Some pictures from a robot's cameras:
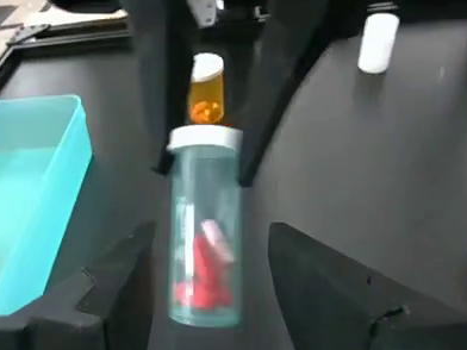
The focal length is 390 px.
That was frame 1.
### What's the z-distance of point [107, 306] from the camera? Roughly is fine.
0.06 m.

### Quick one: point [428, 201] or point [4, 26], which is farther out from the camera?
Point [4, 26].

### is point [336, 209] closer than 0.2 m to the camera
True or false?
False.

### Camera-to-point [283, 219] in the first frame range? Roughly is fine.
0.34 m.

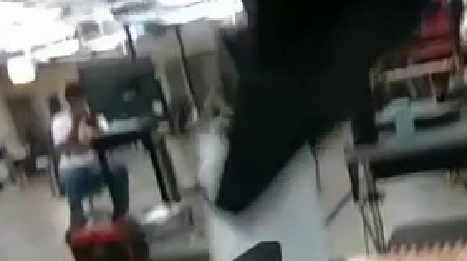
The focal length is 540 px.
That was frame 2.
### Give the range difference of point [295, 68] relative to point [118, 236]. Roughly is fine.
-3.40 m.

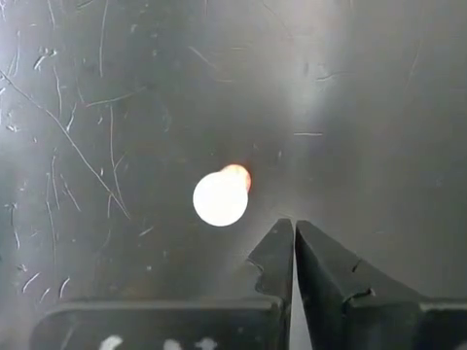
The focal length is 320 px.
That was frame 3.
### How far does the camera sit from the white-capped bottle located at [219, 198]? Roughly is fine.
0.16 m.

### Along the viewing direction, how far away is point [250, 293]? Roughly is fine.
0.06 m.

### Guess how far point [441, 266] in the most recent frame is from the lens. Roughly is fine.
0.22 m.

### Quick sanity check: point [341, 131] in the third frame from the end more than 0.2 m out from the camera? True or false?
True.

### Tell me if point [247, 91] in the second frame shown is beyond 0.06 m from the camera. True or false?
True.

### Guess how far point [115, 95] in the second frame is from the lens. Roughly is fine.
4.10 m.

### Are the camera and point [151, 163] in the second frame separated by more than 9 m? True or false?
False.

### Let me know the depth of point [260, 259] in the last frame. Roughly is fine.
0.07 m.

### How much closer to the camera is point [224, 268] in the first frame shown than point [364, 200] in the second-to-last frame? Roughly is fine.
0.92 m.

